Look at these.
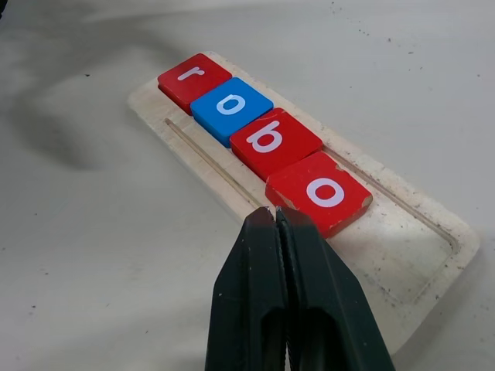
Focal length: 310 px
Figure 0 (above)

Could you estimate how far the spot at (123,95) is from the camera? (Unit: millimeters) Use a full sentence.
The spot at (123,95) has a depth from the camera of 181 mm.
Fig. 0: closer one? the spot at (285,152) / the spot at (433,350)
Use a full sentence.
Of the two, the spot at (285,152) and the spot at (433,350), the one nearest the camera is the spot at (433,350).
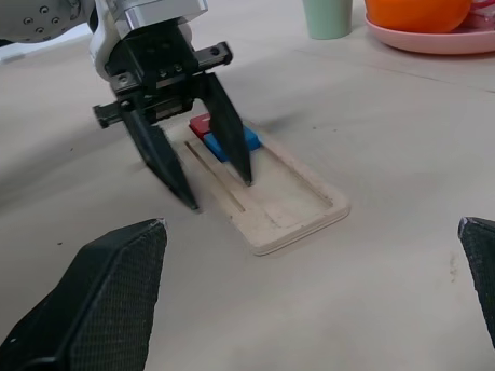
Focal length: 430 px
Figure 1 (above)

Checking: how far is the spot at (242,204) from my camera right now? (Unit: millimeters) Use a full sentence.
From where the picture was taken, the spot at (242,204) is about 247 mm away.
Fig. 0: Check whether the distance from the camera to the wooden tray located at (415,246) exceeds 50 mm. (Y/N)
Y
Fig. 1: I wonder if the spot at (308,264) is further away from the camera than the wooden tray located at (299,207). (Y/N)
N
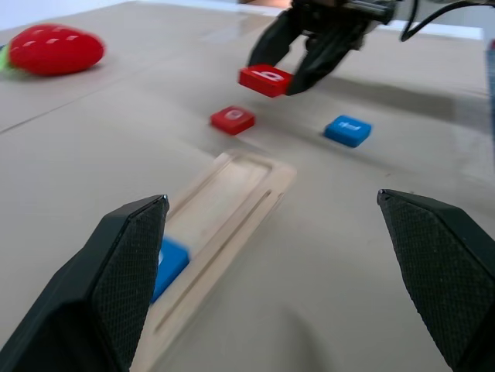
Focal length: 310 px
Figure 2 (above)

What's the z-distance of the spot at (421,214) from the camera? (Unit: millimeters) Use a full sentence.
From the lens, the spot at (421,214) is about 78 mm away.
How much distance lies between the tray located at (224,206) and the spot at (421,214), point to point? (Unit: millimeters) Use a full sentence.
The 3D distance between the tray located at (224,206) and the spot at (421,214) comes to 136 mm.
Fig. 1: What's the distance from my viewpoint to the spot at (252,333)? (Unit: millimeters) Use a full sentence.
The range from the camera to the spot at (252,333) is 174 mm.
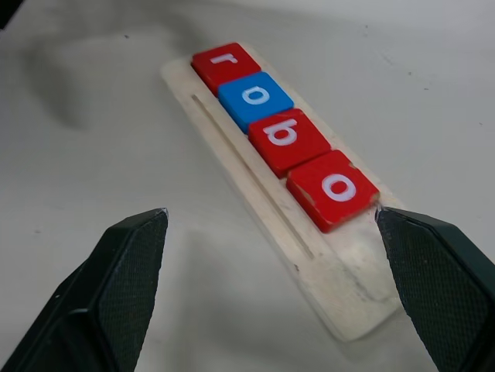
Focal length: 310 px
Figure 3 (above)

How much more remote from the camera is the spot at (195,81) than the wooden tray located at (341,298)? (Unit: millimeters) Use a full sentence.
Along the optical axis, the spot at (195,81) is offset behind the wooden tray located at (341,298) by 63 mm.
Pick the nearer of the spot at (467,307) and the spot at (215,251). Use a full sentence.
Weighing the spot at (467,307) against the spot at (215,251) for camera distance, the nearer is the spot at (467,307).
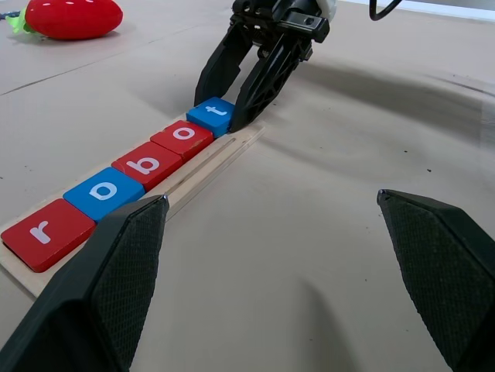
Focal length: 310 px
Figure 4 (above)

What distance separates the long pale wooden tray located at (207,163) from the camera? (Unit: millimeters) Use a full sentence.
The long pale wooden tray located at (207,163) sits 195 mm from the camera.
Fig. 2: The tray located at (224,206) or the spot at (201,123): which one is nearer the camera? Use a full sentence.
Between the spot at (201,123) and the tray located at (224,206), the nearer to the camera turns out to be the tray located at (224,206).
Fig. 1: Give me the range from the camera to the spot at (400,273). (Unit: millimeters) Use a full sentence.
Relative to the camera, the spot at (400,273) sits at a depth of 182 mm.
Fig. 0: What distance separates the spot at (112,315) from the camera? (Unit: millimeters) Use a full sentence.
The depth of the spot at (112,315) is 114 mm.
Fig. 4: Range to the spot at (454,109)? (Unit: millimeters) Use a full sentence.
The spot at (454,109) has a depth from the camera of 264 mm.
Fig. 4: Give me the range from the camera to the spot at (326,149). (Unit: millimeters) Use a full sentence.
Along the camera's viewing axis, the spot at (326,149) is 216 mm out.
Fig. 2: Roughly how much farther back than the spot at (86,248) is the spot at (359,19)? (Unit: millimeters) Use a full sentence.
Relative to the camera, the spot at (359,19) is deeper than the spot at (86,248) by 156 mm.
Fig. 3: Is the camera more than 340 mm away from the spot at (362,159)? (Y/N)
N
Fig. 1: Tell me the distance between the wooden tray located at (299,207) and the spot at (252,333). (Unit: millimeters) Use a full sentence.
The distance of the wooden tray located at (299,207) from the spot at (252,333) is about 81 mm.
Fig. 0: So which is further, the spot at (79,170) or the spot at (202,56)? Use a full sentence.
Between the spot at (79,170) and the spot at (202,56), the one lying at greater depth is the spot at (202,56).
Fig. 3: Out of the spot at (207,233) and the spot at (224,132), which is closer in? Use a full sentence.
Looking at the spot at (207,233) and the spot at (224,132), the camera sits closer to the spot at (207,233).
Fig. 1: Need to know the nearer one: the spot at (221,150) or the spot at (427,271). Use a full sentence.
Depth-wise, of the spot at (221,150) and the spot at (427,271), the nearer is the spot at (427,271).
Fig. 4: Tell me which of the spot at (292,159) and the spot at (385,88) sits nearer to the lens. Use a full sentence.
Of the spot at (292,159) and the spot at (385,88), nearest the camera position is the spot at (292,159).
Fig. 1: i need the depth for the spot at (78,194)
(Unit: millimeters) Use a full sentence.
The spot at (78,194) appears at a camera distance of 289 mm.
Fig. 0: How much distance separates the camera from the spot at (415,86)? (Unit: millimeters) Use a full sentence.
Looking through the camera, the spot at (415,86) is about 163 mm away.
